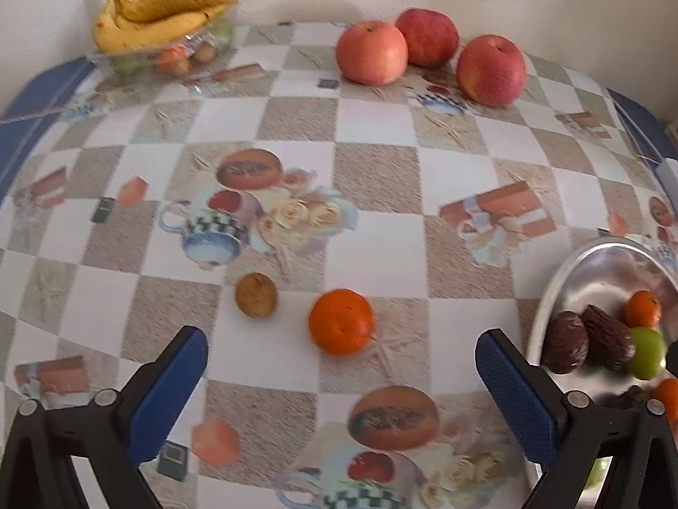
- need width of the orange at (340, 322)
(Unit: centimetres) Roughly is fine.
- 3 cm
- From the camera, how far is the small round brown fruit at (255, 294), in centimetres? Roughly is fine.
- 18 cm
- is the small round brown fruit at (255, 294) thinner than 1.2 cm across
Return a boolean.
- false
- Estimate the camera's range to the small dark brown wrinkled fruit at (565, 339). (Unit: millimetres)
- 158 mm
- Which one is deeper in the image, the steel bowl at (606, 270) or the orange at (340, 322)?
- the steel bowl
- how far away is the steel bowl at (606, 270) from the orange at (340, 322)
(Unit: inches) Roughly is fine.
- 9 in
